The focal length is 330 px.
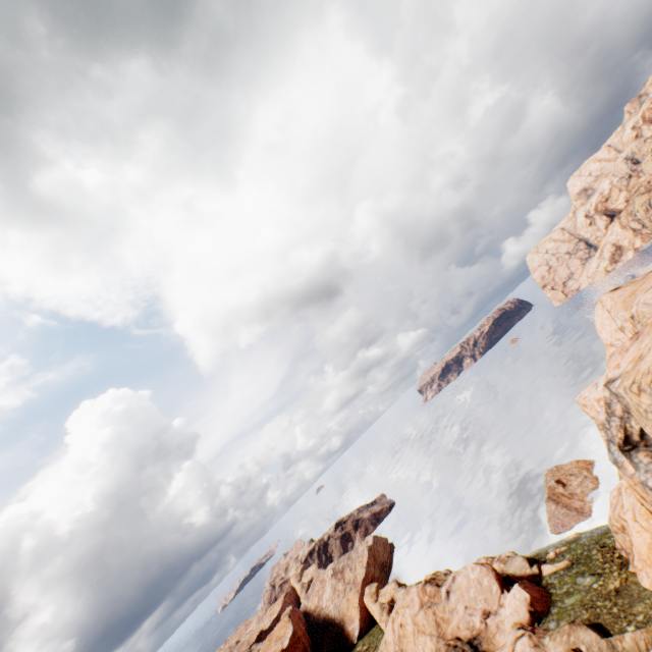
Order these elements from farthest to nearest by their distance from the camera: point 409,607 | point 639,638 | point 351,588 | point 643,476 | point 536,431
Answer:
point 536,431
point 351,588
point 409,607
point 639,638
point 643,476

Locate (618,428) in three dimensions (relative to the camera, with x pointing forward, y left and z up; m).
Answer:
(19.30, -17.34, -6.06)

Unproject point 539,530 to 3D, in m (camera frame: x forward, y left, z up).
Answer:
(49.59, -32.47, -31.07)

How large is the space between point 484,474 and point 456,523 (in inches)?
570

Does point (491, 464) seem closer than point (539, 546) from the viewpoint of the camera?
No

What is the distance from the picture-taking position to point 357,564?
251ft

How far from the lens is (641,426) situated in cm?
1752

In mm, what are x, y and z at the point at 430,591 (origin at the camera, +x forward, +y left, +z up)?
(42000, -13453, -34191)

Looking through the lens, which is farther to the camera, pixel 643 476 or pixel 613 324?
pixel 613 324

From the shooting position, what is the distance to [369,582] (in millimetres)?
68938

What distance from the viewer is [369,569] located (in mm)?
71125

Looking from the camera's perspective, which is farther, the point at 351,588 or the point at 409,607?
the point at 351,588

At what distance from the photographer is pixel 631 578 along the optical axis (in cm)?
2964

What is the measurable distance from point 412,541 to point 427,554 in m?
11.3

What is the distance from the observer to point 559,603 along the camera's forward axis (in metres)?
32.8

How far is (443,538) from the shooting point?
2736 inches

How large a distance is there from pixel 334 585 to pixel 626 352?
282 ft

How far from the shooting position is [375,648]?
2096 inches

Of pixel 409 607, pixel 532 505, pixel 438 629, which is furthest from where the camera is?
pixel 532 505

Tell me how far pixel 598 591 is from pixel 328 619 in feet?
201

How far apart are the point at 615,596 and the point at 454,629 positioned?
17.1 m

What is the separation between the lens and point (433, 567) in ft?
209

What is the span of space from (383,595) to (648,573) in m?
48.8
